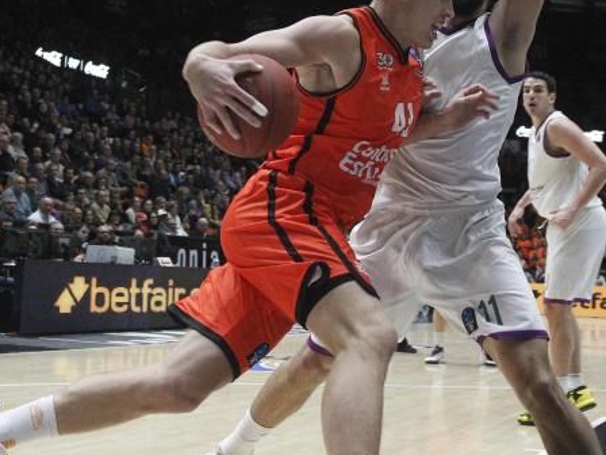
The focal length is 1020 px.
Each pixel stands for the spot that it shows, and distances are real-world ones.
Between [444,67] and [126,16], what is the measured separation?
24291 millimetres

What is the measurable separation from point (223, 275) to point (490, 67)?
46.3 inches

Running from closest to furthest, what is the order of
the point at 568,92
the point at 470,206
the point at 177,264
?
the point at 470,206 < the point at 177,264 < the point at 568,92

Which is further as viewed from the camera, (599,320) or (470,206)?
(599,320)

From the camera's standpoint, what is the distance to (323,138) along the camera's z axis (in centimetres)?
293

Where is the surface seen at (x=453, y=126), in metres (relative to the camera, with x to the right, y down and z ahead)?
(0.48, -0.32, 3.20)

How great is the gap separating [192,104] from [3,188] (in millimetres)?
12616

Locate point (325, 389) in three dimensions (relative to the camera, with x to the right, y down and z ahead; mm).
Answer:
(59, 405, 2593)

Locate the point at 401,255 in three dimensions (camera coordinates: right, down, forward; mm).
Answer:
(337, 94, 3489)

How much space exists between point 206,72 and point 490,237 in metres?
1.42

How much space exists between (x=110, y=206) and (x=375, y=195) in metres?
13.7

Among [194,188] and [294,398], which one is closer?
[294,398]

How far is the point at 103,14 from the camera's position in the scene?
26.0m

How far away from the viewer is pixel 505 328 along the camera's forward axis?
3.25 meters

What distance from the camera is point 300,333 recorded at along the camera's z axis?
13143 mm

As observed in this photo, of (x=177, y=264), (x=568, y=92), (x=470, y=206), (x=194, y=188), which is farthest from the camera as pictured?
(x=568, y=92)

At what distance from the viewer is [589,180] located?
5.87 metres

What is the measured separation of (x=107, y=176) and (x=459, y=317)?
597 inches

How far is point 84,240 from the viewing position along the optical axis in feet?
43.2

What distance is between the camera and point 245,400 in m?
6.75

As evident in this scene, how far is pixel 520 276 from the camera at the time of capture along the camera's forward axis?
134 inches

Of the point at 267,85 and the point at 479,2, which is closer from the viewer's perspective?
the point at 267,85

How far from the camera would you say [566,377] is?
20.3ft
